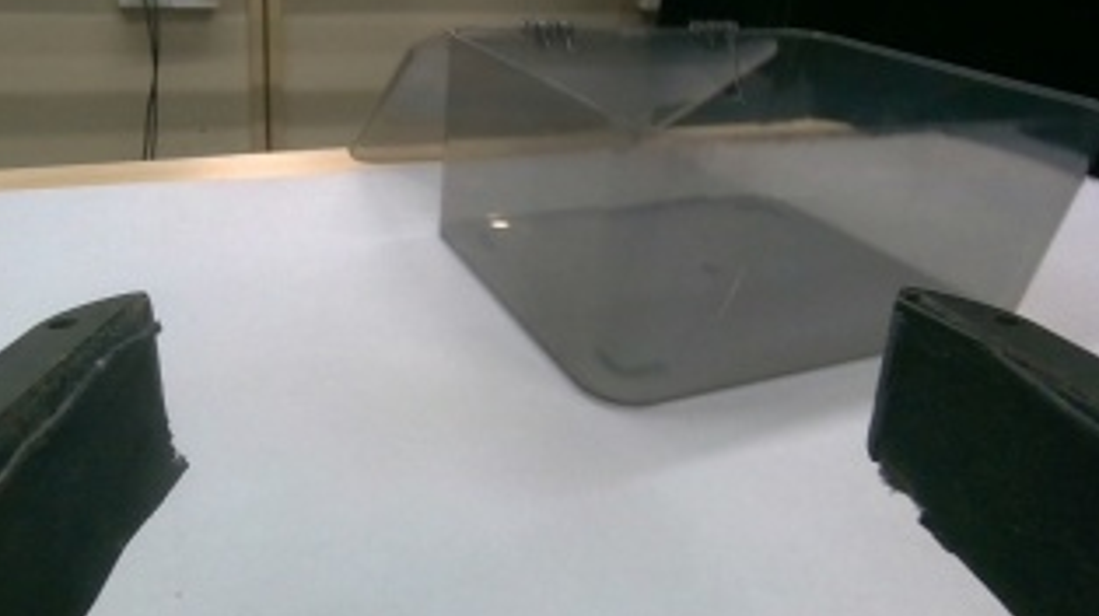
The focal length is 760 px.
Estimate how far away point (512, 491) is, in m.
0.226
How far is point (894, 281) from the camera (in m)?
0.289
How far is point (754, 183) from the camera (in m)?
0.233
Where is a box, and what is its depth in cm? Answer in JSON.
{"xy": [750, 204], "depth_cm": 23.6}
